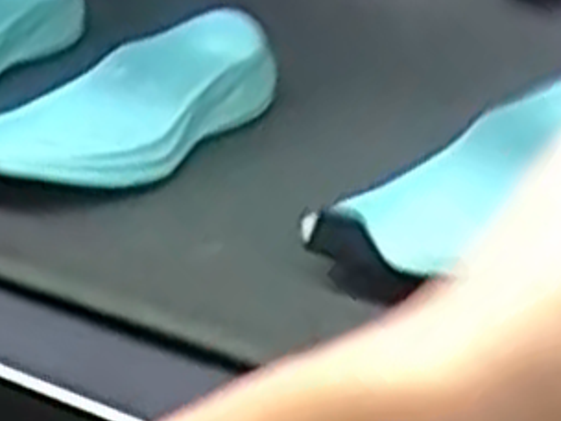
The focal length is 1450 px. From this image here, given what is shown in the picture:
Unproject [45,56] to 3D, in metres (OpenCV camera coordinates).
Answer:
(-0.126, -0.083, 0.782)

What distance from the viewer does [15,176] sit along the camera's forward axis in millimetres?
588

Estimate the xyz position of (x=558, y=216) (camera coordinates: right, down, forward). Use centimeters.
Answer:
(5.5, 0.1, 28.6)

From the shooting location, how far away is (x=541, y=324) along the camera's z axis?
26.0 centimetres

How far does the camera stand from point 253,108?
695mm

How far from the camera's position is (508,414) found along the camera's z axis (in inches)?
10.45

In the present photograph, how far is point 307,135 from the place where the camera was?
702 mm

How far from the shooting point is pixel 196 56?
0.674 metres

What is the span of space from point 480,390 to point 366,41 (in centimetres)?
57.7

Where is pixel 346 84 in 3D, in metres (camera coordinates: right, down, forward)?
(0.035, -0.067, 0.761)

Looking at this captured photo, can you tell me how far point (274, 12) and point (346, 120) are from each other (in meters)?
0.156

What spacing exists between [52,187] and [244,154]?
0.103 meters

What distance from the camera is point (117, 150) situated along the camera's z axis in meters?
0.632

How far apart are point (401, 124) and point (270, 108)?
7.3 centimetres

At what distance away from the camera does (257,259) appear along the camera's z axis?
559 mm

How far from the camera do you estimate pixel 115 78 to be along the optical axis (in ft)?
2.224
